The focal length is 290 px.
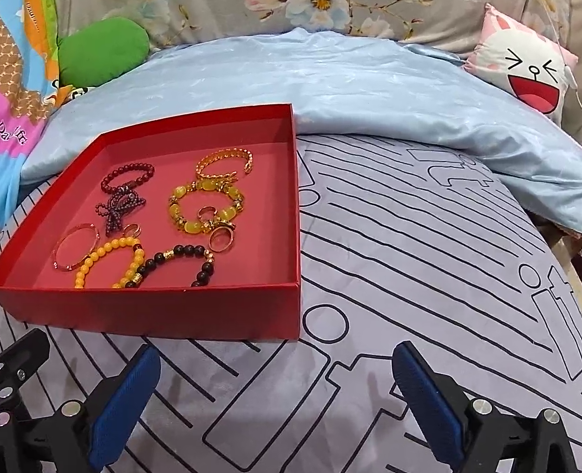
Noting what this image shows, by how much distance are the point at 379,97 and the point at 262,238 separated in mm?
294

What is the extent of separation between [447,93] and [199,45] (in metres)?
0.828

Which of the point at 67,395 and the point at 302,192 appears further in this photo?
the point at 302,192

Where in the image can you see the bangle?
(75, 247)

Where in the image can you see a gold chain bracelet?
(224,164)

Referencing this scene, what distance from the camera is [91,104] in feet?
1.563

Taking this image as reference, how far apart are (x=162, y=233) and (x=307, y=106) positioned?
8.59 inches

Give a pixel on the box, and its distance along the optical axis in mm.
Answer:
[164,312], 128 mm

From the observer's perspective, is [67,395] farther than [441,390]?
Yes

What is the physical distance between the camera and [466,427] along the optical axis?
0.176ft

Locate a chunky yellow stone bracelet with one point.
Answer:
(205, 208)

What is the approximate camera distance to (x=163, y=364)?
5.46 inches

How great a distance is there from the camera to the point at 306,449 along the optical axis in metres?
0.108

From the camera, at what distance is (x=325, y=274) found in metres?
0.182

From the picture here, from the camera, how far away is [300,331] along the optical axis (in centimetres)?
14.2

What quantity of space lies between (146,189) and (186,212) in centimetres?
7.3

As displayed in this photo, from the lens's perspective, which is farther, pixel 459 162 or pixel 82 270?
pixel 459 162

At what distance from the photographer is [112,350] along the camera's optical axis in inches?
5.63

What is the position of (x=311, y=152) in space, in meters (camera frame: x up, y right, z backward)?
(0.090, 0.022, -0.298)

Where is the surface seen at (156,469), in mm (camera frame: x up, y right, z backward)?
(-114, -67, -96)

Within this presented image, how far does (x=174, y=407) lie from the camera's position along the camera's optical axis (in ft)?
0.398
